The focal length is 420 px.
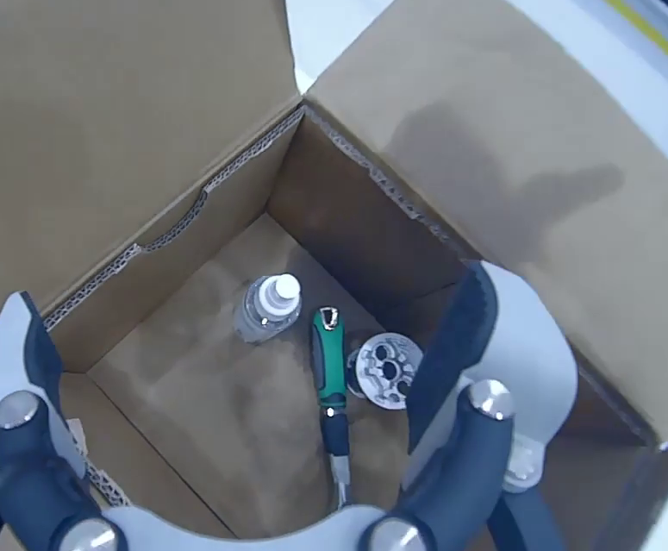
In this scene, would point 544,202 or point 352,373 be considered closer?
point 544,202

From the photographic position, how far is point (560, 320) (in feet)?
0.865

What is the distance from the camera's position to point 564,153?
26.4 cm

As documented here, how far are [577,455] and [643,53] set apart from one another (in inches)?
80.19

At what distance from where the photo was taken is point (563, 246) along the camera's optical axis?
264 millimetres

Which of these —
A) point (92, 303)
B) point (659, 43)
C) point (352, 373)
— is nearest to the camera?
point (92, 303)

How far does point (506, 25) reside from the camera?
0.263 meters

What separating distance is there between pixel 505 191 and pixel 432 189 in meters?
0.043

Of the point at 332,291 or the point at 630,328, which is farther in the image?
the point at 332,291

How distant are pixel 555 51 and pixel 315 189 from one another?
0.179 m

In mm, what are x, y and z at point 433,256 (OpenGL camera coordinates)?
(65, 11, -288)

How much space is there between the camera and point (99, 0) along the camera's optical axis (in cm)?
15.1

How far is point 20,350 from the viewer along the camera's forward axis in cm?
8.2

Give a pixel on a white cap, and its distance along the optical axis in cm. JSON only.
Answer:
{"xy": [283, 289], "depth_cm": 23.9}

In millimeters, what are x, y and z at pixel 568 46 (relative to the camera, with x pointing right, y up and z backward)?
(882, 850, -1590)

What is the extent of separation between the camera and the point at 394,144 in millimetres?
258

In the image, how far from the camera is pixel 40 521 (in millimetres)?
58

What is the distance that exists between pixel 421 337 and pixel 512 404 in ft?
0.968
